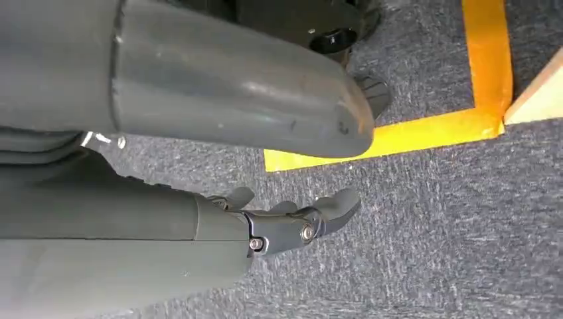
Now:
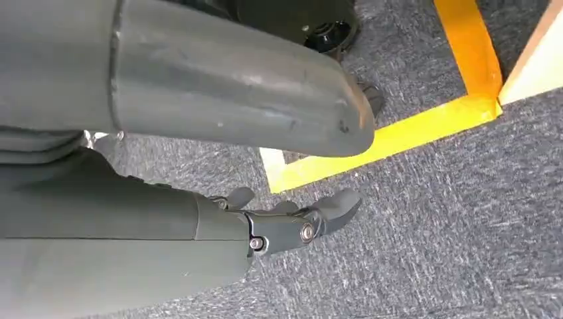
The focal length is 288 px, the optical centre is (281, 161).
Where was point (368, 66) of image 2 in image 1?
[381, 61]
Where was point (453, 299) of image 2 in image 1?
[418, 298]
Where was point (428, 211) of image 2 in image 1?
[412, 215]
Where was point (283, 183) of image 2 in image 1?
[278, 165]
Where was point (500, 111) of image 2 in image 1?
[503, 130]
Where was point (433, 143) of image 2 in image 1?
[431, 150]
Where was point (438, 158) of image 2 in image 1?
[432, 166]
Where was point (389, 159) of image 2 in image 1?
[384, 158]
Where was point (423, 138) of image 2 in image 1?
[421, 143]
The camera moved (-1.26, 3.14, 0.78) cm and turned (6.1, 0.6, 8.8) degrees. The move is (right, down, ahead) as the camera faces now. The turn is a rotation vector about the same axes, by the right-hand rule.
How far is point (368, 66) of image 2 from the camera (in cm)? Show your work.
Match in image 1: (381, 61)
Lens distortion: small
Corrected for the turn = (381, 61) rotated by (-6.1, -0.6, -8.8) degrees = (361, 81)
Shift in y = 81 - 66 = 15 px
Pixels from centre = 81 - 161 = -80 px
Depth = (focal length * move down - pixels from centre * move ahead) / shift = (288 * 3.14 - (-80) * 0.78) / 15 = (904.32 - (-62.4)) / 15 = 966.72 / 15 = 64.4 cm
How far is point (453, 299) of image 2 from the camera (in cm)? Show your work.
Match in image 1: (418, 298)
Lens distortion: small
Corrected for the turn = (418, 298) rotated by (-6.1, -0.6, -8.8) degrees = (444, 313)
Shift in y = 313 - 299 = 14 px
Pixels from centre = 313 - 161 = 152 px
Depth = (focal length * move down - pixels from centre * move ahead) / shift = (288 * 3.14 - 152 * 0.78) / 14 = (904.32 - 118.56) / 14 = 785.76 / 14 = 56.1 cm
